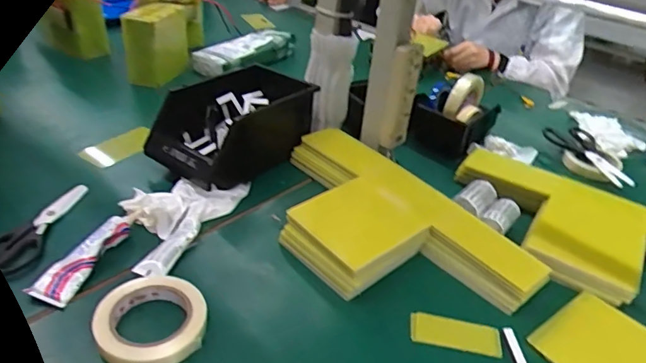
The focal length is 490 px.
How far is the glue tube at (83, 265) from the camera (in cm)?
59.1
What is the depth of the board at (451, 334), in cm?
58.7
